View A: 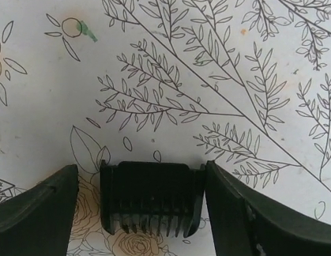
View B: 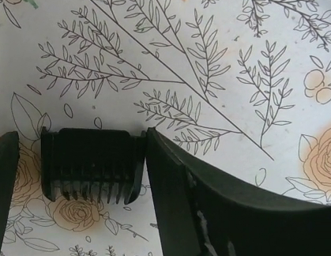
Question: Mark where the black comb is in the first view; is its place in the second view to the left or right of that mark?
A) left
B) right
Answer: A) left

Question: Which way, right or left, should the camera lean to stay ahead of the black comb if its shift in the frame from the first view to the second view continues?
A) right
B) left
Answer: B) left

